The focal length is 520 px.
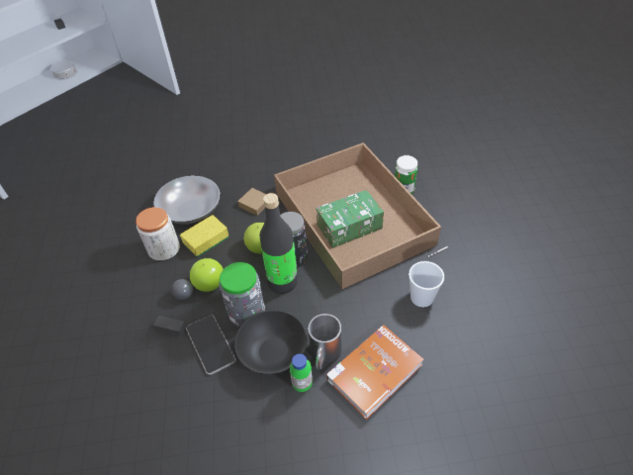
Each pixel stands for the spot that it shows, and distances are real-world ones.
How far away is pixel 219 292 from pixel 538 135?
1166mm

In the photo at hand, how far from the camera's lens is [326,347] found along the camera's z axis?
112.8 cm

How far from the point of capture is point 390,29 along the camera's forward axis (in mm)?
2199

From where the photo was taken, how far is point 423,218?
140.4 cm

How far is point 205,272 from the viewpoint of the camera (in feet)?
4.200

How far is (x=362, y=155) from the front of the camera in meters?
1.614

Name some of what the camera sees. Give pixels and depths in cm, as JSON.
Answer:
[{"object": "jar", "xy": [157, 234], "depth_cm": 132.4}, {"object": "bottle", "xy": [301, 373], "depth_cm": 108.6}, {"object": "box", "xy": [252, 201], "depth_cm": 150.6}]

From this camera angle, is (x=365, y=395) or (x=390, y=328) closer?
(x=365, y=395)

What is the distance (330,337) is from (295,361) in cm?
16.4

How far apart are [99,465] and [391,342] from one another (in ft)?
2.136

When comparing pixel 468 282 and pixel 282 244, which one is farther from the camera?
pixel 468 282

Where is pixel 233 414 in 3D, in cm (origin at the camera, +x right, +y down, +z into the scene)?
(-17.5, 37.7, 111.8)

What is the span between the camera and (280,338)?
122.8 cm

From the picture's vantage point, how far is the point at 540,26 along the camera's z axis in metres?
2.187

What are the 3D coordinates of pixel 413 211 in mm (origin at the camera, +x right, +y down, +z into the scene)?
(274, -74, 1441)

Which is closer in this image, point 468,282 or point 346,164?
point 468,282

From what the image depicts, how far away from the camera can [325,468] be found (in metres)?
1.034

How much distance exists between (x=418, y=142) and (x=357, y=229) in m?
0.474
